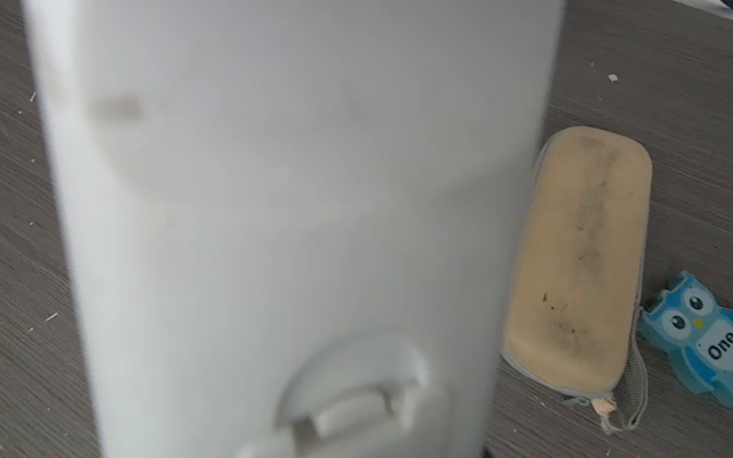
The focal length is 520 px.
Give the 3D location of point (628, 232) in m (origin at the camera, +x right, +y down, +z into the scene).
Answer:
(0.170, -0.001, 0.367)

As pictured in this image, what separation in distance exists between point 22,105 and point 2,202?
0.309 feet

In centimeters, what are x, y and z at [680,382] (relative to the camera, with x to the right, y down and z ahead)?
(20.3, 9.0, 38.2)

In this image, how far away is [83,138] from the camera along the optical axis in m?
0.04

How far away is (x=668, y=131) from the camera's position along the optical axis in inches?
17.60

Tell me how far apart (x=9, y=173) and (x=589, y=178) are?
0.47 metres

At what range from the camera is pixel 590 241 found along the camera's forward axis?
0.36 meters

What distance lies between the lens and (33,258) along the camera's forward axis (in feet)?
1.30

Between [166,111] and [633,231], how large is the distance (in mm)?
380

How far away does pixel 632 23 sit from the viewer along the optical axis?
1.591 ft

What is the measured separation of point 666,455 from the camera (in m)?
0.37

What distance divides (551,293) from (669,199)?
15.0cm

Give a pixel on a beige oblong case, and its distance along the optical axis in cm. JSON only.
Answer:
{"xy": [577, 261], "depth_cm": 35.9}

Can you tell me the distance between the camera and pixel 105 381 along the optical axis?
2.07 inches

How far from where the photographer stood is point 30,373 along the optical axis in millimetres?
368
